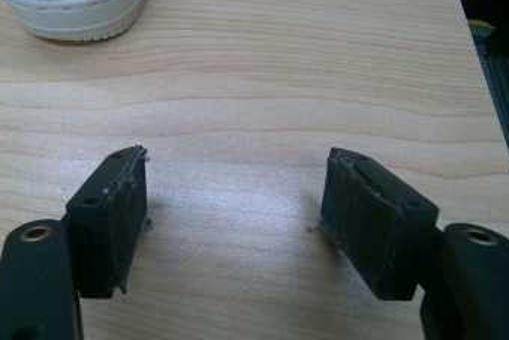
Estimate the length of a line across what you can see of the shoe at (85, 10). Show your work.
Actual size ≈ 5.0 cm
Edge pixels: (14, 10), (139, 10)
Apparent size = 139 - 14 = 125 px
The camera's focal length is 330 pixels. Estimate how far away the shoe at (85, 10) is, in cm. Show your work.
Depth = focal length × actual size / apparent size = 330 × 5.0 / 125 = 13.2 cm
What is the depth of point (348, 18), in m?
0.156
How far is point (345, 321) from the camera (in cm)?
9.3
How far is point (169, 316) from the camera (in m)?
0.093
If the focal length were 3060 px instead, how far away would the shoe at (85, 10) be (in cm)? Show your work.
Depth = focal length × actual size / apparent size = 3060 × 5.0 / 125 = 122.4 cm
